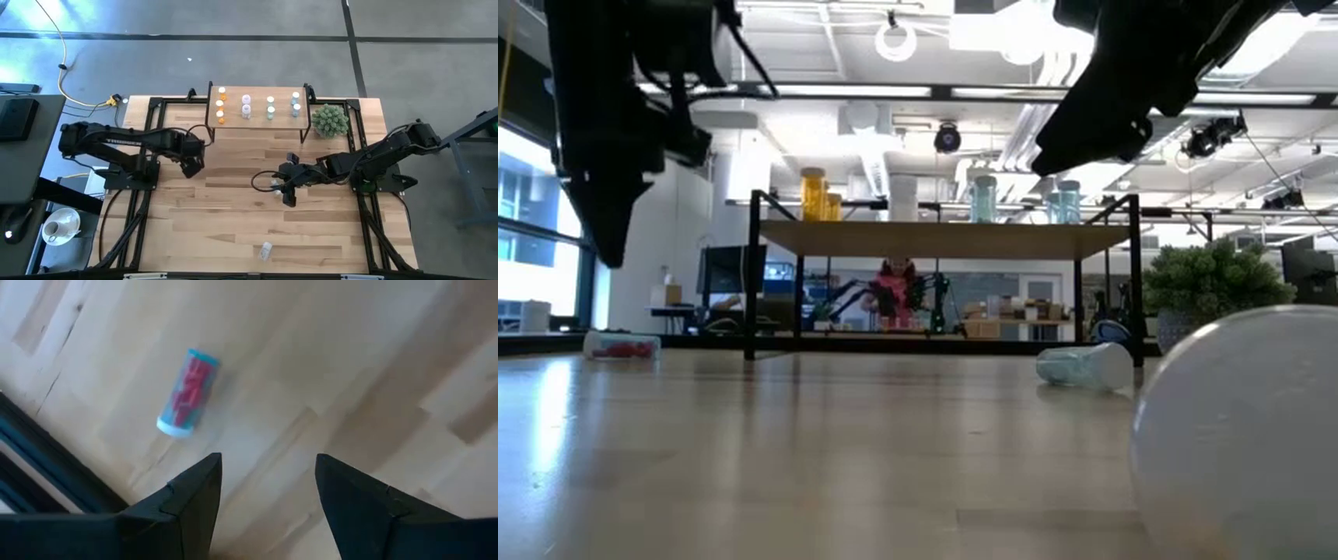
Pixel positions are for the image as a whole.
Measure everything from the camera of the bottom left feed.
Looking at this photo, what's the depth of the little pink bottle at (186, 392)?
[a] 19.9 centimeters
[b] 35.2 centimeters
a
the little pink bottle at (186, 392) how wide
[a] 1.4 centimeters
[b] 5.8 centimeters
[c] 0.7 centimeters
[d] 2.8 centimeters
d
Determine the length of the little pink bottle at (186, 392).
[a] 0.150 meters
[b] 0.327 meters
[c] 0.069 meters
c
